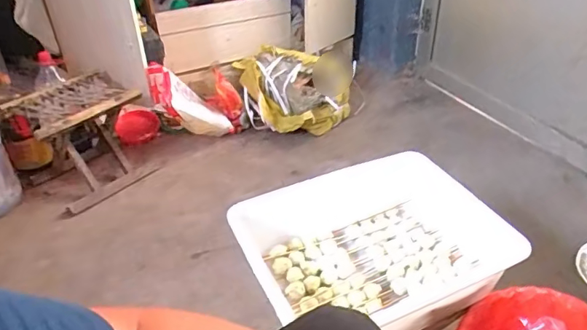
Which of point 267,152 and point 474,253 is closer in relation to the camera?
point 474,253

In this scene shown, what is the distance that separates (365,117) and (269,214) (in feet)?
2.993

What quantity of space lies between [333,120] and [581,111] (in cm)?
70.0

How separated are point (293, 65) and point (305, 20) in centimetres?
23.6

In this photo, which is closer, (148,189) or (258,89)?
(148,189)

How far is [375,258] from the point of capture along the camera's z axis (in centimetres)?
74.4

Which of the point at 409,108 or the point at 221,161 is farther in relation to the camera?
the point at 409,108

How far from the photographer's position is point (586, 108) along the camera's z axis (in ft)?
4.167

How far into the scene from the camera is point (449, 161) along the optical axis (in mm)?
1508

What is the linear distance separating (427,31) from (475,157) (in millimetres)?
536

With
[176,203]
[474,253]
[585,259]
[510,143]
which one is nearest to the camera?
[585,259]

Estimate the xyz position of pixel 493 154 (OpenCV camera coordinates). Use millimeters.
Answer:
(615, -34, 1454)

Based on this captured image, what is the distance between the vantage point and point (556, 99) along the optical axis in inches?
52.00

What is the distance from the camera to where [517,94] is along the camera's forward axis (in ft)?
4.641

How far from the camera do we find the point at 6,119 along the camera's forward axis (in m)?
1.208

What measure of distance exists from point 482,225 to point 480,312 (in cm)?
12.8

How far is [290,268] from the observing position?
2.414 feet

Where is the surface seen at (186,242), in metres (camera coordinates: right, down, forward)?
(-0.251, 0.183, 1.150)

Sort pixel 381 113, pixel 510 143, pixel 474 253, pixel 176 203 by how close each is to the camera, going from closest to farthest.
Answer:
1. pixel 474 253
2. pixel 176 203
3. pixel 510 143
4. pixel 381 113

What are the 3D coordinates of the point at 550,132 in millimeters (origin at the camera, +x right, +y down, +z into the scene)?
(744, -95, 1358)

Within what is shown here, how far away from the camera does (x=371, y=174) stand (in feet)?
2.581

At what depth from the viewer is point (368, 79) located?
6.224ft

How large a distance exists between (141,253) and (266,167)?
45.6cm
